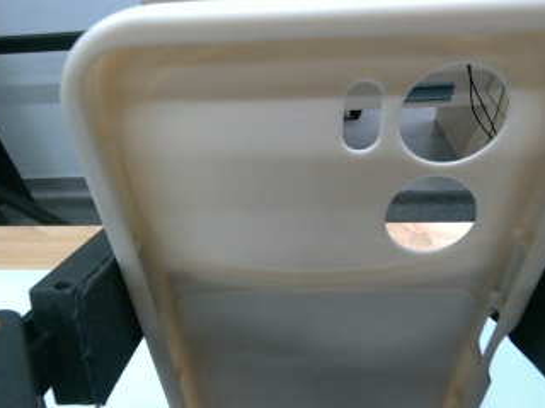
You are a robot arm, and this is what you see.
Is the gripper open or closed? Open, with the case between its fingers.
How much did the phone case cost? I can't tell its price from the photo.
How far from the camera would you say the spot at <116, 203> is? Roughly 66mm.
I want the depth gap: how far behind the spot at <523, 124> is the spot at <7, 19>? Roughly 1171mm.
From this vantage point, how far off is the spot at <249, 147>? Roughly 64mm.
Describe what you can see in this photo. A cream phone case fills most of the view, with its hollow inside facing the camera and two round holes and one oval hole near the top. Black gripper parts show at the lower left and at the right edge. Behind the case are a white and wood-coloured surface and a grey floor.
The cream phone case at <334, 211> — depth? Roughly 70mm.
